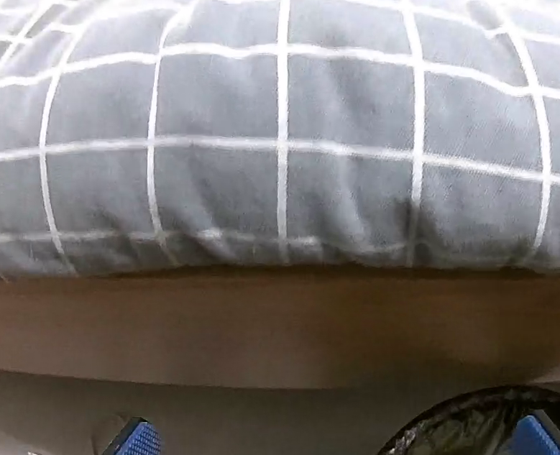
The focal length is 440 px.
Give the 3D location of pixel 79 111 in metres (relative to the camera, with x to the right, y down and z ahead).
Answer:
(-0.080, -0.049, 0.160)

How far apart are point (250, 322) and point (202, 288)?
40 millimetres

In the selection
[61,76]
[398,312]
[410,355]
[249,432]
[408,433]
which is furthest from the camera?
[249,432]

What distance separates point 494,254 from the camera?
154 mm

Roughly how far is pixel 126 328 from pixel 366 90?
202 mm

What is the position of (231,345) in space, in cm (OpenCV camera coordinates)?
(-3.2, 7.3, 27.2)

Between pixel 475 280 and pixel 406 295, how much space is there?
3.6cm

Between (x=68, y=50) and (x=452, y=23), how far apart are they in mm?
164

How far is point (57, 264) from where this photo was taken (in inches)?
7.19

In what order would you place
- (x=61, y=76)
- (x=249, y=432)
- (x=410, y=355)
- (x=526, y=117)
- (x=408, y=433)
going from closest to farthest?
(x=526, y=117), (x=61, y=76), (x=410, y=355), (x=408, y=433), (x=249, y=432)

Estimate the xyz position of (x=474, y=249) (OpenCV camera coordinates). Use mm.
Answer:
(72, 7, 153)

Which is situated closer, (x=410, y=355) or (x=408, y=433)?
(x=410, y=355)

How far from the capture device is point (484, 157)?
143 millimetres

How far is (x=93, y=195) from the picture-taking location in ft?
0.538

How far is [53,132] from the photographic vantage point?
161 mm

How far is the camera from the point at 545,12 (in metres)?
0.179

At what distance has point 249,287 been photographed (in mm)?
216

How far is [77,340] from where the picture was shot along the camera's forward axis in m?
0.285

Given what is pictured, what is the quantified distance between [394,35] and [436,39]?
0.057ft

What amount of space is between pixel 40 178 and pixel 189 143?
0.067m

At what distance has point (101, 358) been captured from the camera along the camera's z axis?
313 mm

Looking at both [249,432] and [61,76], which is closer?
[61,76]

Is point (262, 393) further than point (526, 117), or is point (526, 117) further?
point (262, 393)
